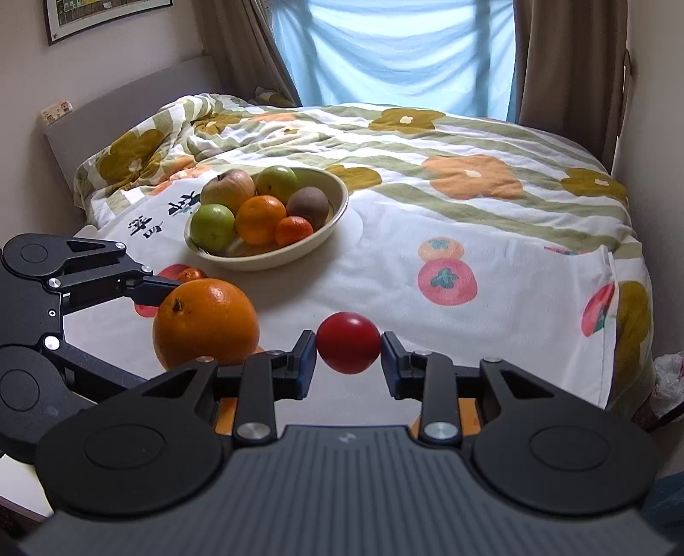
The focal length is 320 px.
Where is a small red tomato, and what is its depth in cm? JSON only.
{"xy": [347, 340], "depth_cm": 14.2}
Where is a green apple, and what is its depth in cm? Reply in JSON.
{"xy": [212, 224], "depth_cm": 32.0}
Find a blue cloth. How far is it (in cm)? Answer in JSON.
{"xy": [438, 54], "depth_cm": 125.7}
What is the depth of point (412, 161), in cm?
88.0
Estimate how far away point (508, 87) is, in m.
1.211
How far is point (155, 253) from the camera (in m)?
0.383
